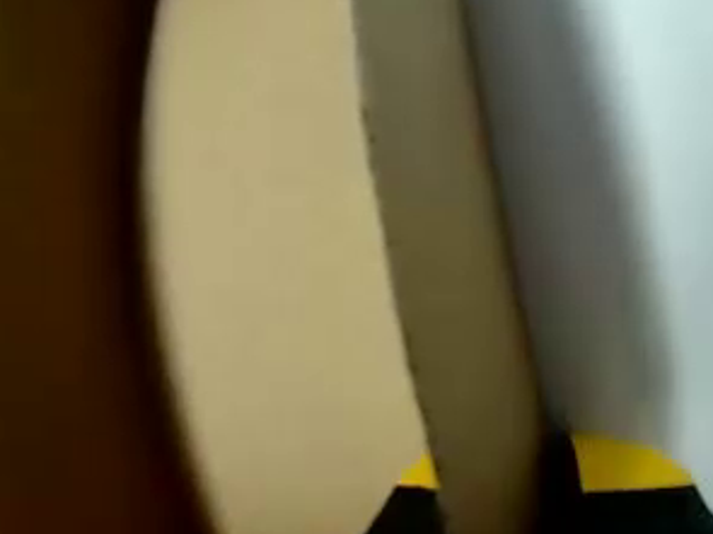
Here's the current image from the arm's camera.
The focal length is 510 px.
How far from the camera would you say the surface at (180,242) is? It's 0.176 metres away.
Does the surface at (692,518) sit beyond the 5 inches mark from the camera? No.
